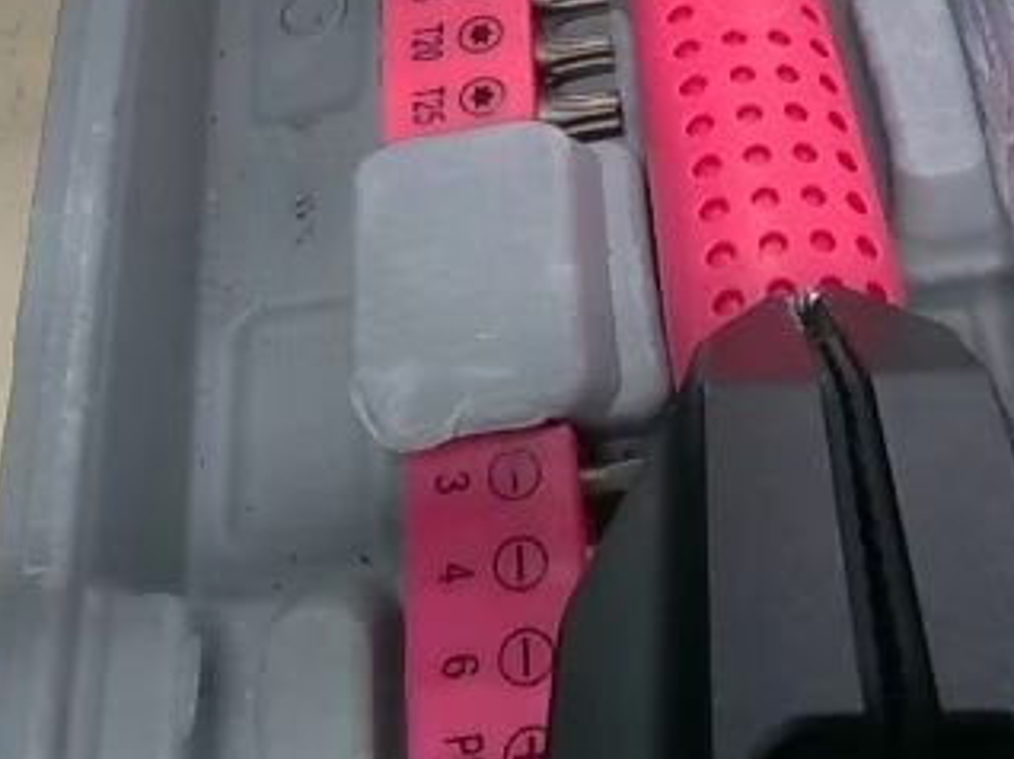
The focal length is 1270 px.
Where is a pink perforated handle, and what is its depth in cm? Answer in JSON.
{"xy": [766, 205], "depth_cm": 12.0}
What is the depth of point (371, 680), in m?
0.105
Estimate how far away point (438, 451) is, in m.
0.112
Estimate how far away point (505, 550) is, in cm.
10.7
